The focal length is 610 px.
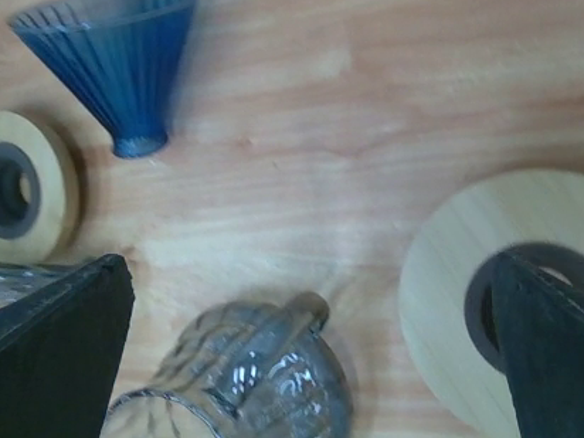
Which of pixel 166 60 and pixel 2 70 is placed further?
pixel 2 70

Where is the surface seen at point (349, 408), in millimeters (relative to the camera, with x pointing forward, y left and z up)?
(306, -29, -94)

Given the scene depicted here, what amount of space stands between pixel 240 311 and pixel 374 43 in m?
0.15

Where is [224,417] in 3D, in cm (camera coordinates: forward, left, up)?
(24.3, 2.6, -7.8)

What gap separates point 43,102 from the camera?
39.2 centimetres

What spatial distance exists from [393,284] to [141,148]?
15.3 centimetres

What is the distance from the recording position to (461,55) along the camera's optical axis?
0.27 m

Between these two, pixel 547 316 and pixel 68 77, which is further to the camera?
pixel 68 77

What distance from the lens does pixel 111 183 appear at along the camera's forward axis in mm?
376

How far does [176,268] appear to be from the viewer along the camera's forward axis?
1.190 ft

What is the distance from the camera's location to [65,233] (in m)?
0.37

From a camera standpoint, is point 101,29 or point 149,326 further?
point 149,326

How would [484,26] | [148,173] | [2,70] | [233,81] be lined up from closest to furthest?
[484,26]
[233,81]
[148,173]
[2,70]

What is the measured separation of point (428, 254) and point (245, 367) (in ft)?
0.31

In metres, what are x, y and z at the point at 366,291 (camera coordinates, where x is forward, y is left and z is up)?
(0.310, -0.038, -0.036)

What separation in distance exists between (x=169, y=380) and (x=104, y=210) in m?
0.15

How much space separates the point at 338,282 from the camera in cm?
31.7

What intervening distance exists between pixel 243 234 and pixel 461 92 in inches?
5.50

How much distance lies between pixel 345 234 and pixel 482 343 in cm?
8.7

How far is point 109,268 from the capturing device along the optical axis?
0.430 ft

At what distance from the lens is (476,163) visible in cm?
27.6

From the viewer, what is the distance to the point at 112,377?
0.13 m

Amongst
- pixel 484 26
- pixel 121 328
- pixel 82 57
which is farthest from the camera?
pixel 82 57
